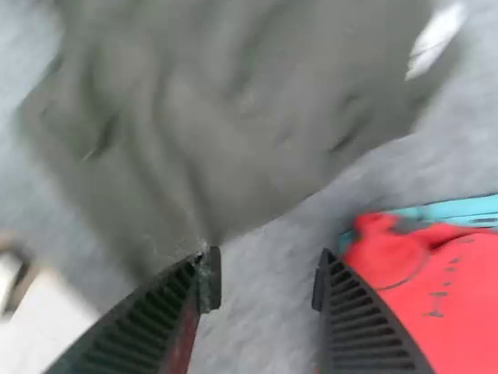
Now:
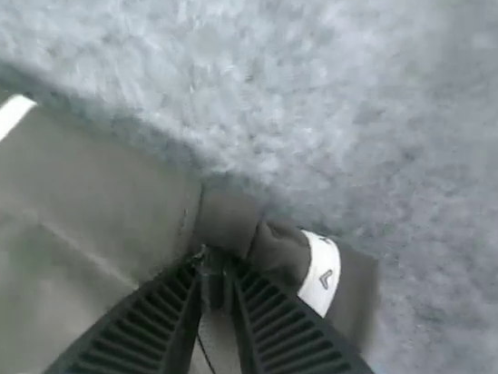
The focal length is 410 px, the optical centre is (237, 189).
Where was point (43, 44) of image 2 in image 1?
out of view
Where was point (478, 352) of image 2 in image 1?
[461, 130]
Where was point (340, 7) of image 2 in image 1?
out of view
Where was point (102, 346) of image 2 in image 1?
on the gripper
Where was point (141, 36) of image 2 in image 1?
out of view
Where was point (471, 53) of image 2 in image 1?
out of view
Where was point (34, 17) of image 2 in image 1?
out of view
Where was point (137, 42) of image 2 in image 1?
out of view
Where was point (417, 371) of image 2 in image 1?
[429, 127]
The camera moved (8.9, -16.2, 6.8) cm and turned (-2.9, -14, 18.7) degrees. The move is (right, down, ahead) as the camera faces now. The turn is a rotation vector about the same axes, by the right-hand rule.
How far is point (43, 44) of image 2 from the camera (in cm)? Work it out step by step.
Match in image 1: out of view, so can't triangulate
Estimated depth ≈ 11.5 cm
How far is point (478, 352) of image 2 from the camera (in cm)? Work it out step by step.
Match in image 1: (461, 130)
Lens distortion: small
With the camera's turn undone = (461, 130) rotated by (2.9, 14, -18.7) degrees = (574, -5)
Parallax in y = -5 - 352 = -357 px
Pixels from centre = -5 - 189 = -194 px
Depth = (focal length × move down - pixels from centre × move ahead) / parallax = (410 × (-16.2) - (-194) × 6.8) / (-357) = (-6642 - (-1319.2)) / (-357) = -5322.8 / (-357) = 14.9 cm
